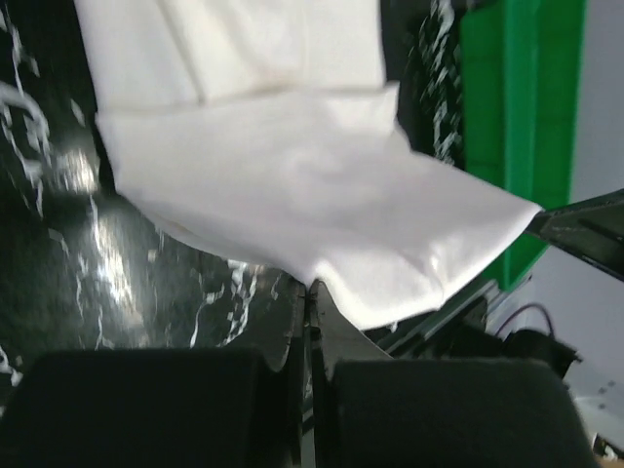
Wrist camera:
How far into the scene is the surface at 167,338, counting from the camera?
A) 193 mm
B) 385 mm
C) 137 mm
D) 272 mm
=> D) 272 mm
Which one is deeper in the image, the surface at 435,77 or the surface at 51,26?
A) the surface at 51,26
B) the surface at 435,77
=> B) the surface at 435,77
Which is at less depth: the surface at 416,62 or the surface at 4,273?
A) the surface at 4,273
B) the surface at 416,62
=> A) the surface at 4,273
